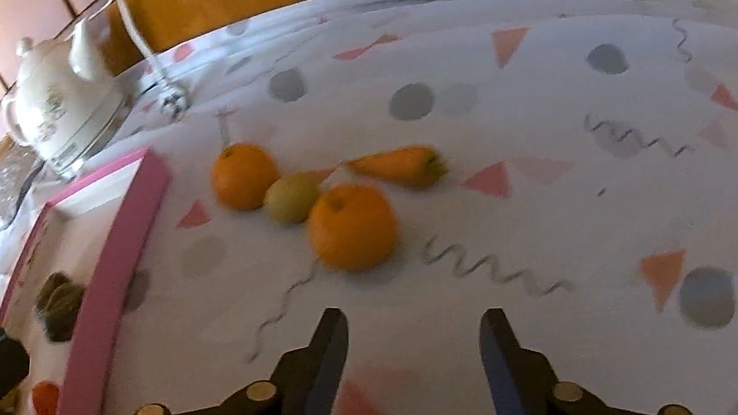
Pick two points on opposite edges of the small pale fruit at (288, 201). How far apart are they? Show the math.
Real size ≈ 2.9 cm
Endpoints: (277, 222), (304, 173)
Size in pixels = sqrt((304 - 277)^2 + (222 - 173)^2) = 56 px
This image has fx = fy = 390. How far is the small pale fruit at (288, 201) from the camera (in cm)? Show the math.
Depth = focal length * real size / size in pixels = 390 * 2.9 / 56 = 20.2 cm
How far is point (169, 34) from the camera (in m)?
0.391
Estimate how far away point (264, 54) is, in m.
0.344
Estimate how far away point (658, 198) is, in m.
0.159
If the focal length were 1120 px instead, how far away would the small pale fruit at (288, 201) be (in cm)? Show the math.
Depth = focal length * real size / size in pixels = 1120 * 2.9 / 56 = 58.0 cm
